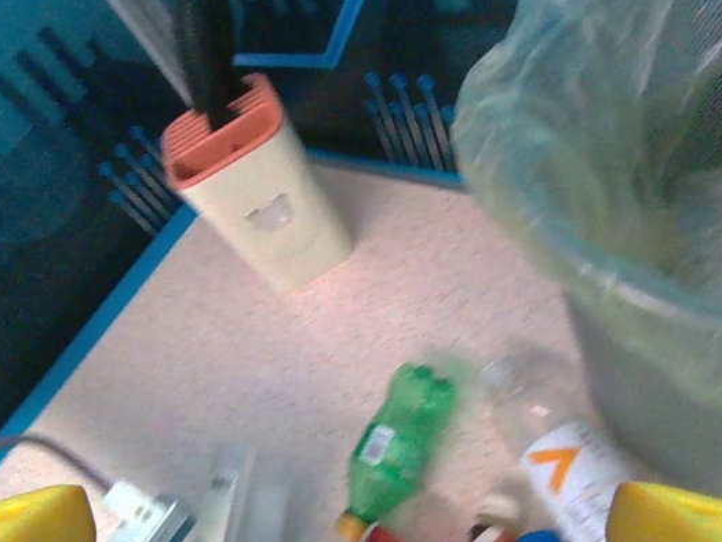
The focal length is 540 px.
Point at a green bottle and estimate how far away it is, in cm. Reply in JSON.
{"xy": [396, 447], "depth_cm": 44.6}
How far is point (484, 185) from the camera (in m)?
0.274
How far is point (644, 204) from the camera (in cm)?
39.3
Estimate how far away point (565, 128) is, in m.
0.289
